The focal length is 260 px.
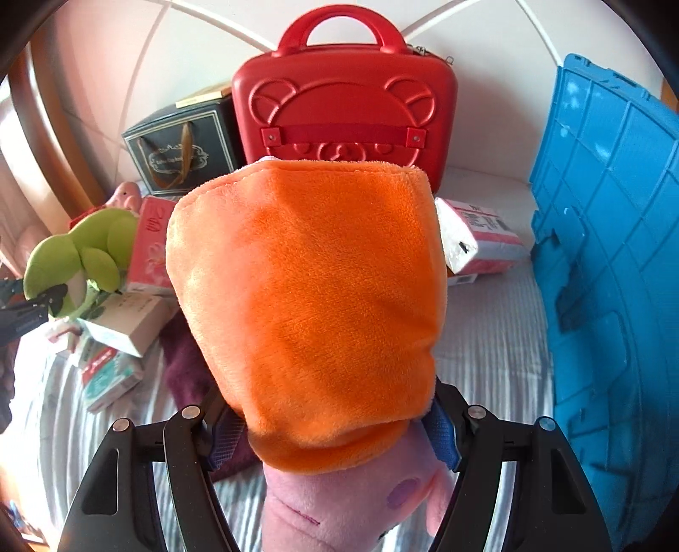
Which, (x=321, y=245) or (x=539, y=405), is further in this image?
(x=539, y=405)

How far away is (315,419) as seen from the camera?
0.07 metres

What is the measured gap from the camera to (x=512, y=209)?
13.61 inches

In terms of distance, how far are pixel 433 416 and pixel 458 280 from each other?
0.21 metres

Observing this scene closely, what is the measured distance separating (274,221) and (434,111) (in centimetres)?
26.9

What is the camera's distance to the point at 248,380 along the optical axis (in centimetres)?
7.3

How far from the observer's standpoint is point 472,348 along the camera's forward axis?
23.2cm

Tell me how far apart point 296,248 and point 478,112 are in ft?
1.58

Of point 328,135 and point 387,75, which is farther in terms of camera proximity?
point 328,135

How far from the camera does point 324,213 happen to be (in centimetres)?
7.2

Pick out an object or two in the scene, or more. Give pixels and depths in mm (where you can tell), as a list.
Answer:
- blue plastic crate [607, 255]
- orange dress [306, 289]: 71 mm

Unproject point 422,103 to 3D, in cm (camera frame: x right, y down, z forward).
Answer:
(9.6, -20.2, 22.0)

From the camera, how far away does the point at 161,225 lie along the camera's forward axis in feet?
0.81

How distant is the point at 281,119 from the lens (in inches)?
9.83

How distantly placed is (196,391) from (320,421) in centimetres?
19.6

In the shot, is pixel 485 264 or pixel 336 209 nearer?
pixel 336 209

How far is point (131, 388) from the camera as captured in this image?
216 mm

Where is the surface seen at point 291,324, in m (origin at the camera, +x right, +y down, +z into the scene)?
(-0.012, 0.010, 0.070)
